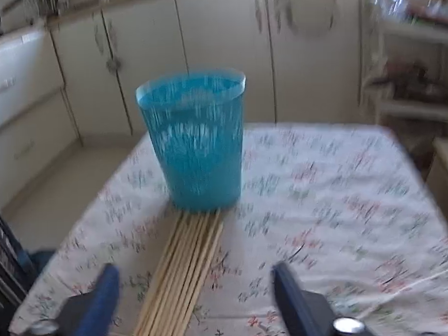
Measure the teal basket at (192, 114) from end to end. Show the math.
Physical span ≈ 18.5 cm
Opposite edges: (188, 74), (212, 209)
Span in the image = sqrt((212 - 188)^2 + (209 - 74)^2) = 137 px
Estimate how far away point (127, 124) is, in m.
1.466
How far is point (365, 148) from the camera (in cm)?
50.5
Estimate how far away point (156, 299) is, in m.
0.285
